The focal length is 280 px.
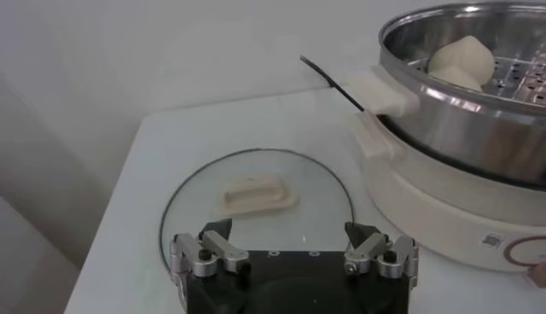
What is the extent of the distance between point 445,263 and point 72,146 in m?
0.766

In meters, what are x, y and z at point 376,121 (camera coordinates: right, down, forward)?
(0.125, -0.045, 0.342)

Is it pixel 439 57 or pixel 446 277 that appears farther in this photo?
pixel 439 57

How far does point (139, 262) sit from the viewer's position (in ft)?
1.222

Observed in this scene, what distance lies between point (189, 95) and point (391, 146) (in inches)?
18.35

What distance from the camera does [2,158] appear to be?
63.7 cm

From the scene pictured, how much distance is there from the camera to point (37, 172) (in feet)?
2.214

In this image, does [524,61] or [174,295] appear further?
[524,61]

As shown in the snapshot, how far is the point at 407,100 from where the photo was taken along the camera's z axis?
0.275 meters

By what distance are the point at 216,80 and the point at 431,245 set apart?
507mm

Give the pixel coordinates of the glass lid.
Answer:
(257, 200)

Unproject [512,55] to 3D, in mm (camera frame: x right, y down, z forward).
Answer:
(341, -148, 398)

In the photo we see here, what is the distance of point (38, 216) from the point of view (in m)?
0.760

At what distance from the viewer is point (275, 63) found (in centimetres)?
62.0

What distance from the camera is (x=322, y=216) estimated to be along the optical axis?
0.406 metres

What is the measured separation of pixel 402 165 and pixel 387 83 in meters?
0.099

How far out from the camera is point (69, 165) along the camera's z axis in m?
0.678

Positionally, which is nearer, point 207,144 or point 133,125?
point 207,144
